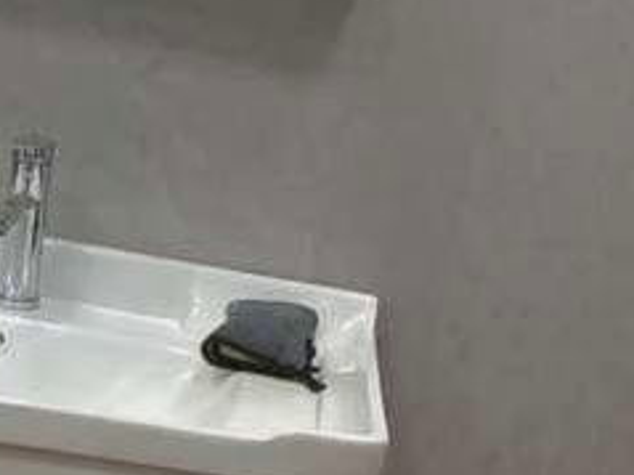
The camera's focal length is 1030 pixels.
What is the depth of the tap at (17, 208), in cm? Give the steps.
Physical size ≈ 18.7 cm
Edge pixels: (8, 306), (25, 137)
Size in pixels = √((25 - 8)² + (306 - 137)²) = 170 px
Depth = focal length · physical size / size in pixels = 1030 · 18.7 / 170 = 113.3 cm
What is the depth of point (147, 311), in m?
1.194
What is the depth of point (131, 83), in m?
1.172
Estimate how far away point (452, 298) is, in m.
1.265
